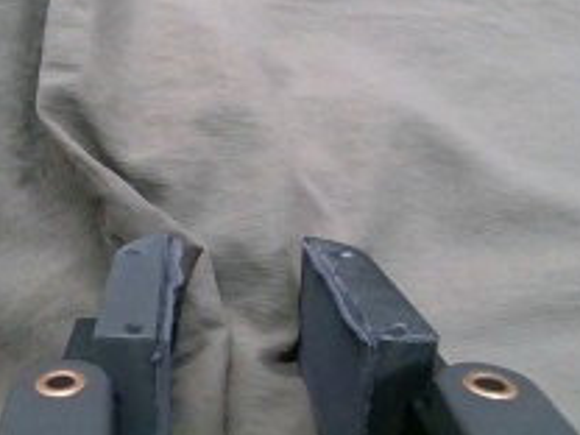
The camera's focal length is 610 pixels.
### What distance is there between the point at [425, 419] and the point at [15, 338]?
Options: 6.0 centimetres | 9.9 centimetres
6.0 centimetres

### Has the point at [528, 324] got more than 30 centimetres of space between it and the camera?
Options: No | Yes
No

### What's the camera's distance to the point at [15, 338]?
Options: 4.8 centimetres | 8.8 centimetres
8.8 centimetres

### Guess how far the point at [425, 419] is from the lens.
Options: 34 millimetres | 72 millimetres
72 millimetres

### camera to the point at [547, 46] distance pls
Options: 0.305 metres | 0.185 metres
0.185 metres

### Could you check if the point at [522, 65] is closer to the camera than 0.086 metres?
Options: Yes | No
No

